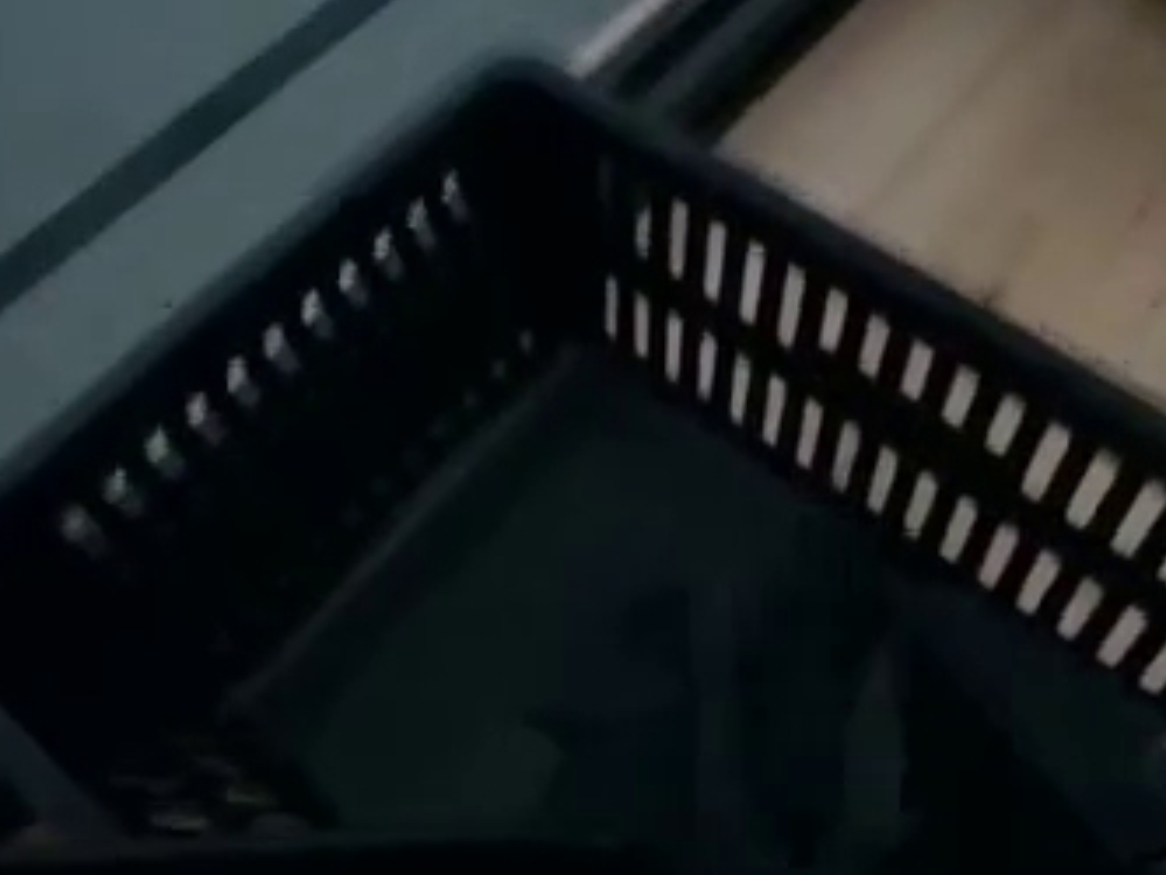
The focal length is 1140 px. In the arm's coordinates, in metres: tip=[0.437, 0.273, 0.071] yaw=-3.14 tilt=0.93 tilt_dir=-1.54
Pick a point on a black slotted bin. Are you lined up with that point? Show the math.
Black slotted bin: at (495, 439)
Where the gripper would land, going straight down: (830, 808)
Gap right in the image ≈ -0.055 m
Gap up in the image ≈ 0.063 m
Image right, in the arm's axes = (cos(yaw), sin(yaw)) = (cos(-3.14), sin(-3.14)) = (-1.000, -0.002)
Image up, in the arm's axes = (-sin(yaw), cos(yaw)) = (0.002, -1.000)
Move = gap right × image right + gap up × image up = -0.055 × (-1.000, -0.002) + 0.063 × (0.002, -1.000) = (0.055, -0.063) m
Target = tip + move = (0.437, 0.273) + (0.055, -0.063) = (0.492, 0.210) m
Length of the move = √(0.055² + (-0.063)²) = 0.084 m
Lined up (within 0.02 m)? 0.084 ≥ 0.02, so no
